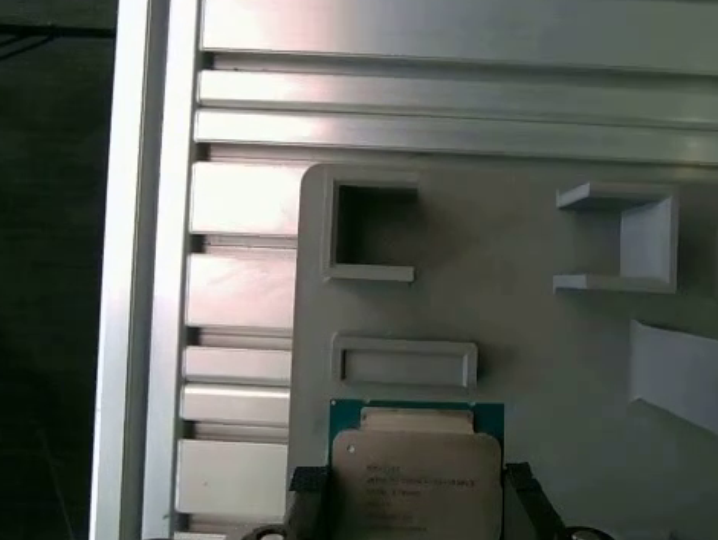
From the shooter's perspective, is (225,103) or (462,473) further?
(225,103)

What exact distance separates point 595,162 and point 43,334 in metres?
1.12

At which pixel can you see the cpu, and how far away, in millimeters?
(413, 493), 153 millimeters

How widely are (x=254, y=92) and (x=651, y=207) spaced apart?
0.556 ft

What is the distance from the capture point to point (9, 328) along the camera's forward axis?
1.13 metres

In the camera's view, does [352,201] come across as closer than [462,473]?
No

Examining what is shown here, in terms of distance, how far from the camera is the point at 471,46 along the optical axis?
25.9 cm

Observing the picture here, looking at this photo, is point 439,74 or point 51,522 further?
point 51,522

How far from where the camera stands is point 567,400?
25.1cm

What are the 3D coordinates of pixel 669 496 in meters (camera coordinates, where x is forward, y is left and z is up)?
(0.250, -0.130, -0.094)

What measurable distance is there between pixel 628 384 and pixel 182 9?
0.25m

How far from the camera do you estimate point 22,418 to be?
1.13 m

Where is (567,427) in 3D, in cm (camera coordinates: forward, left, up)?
(25.1, -8.7, -6.5)

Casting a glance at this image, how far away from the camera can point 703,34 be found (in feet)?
0.84

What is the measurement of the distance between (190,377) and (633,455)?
0.625 feet

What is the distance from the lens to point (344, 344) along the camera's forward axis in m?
0.24

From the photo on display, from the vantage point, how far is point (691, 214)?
25.0 centimetres

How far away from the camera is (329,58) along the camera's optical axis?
263 mm
